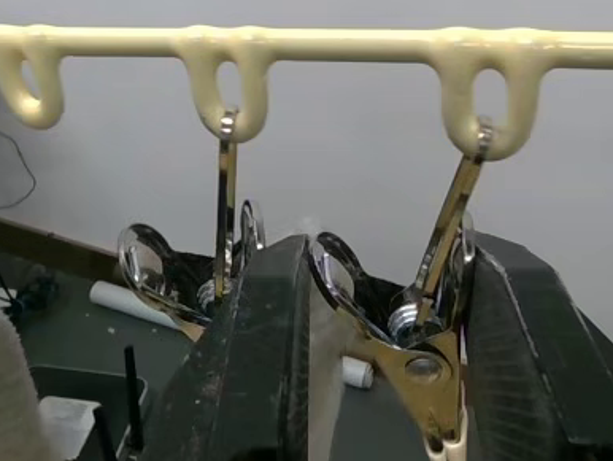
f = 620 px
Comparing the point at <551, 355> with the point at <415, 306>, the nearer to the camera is the point at <551, 355>.
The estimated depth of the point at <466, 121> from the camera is 80 millimeters.
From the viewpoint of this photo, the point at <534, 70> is 74 millimeters away.
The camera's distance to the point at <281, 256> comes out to 88 millimeters.
